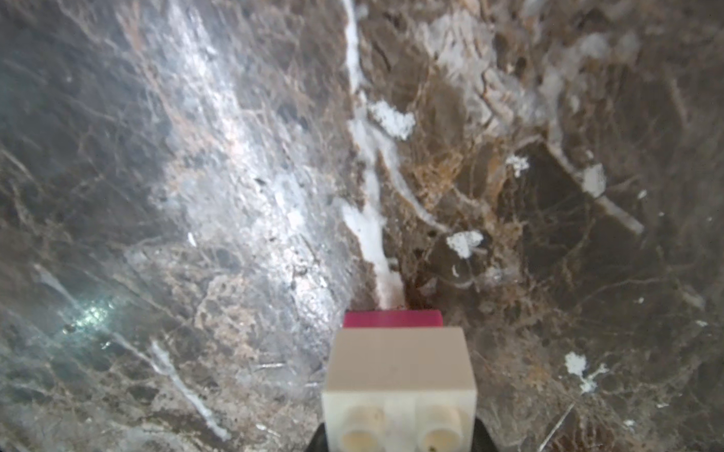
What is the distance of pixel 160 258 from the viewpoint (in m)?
0.11

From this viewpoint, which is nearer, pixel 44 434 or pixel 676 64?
pixel 676 64

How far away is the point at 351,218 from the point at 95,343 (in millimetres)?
96

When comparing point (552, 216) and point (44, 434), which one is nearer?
point (552, 216)

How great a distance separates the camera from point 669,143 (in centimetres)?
8.7

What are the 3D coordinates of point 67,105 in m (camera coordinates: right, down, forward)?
(-0.073, -0.028, 0.097)

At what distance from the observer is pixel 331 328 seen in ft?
0.38

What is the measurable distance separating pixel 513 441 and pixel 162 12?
6.75 inches

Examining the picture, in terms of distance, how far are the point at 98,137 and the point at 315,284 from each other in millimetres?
67

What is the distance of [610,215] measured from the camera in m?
0.10

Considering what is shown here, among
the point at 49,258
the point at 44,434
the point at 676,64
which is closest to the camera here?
the point at 676,64

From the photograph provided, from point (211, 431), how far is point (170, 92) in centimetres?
11.3

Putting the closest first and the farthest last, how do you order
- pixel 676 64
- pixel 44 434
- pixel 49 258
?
pixel 676 64 → pixel 49 258 → pixel 44 434

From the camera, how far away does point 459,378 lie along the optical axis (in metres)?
0.07

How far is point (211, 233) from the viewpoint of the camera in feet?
0.35

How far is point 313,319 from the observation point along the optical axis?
4.52 inches

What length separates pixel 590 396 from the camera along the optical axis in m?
0.12

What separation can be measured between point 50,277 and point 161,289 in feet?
0.11

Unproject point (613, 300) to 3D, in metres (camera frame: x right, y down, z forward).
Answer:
(0.084, 0.023, 0.105)

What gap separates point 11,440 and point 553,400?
0.21 metres

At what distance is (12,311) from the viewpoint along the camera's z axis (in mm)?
121

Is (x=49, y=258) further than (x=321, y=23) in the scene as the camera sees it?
Yes

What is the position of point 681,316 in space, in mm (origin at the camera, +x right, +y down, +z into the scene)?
(109, 29, 105)
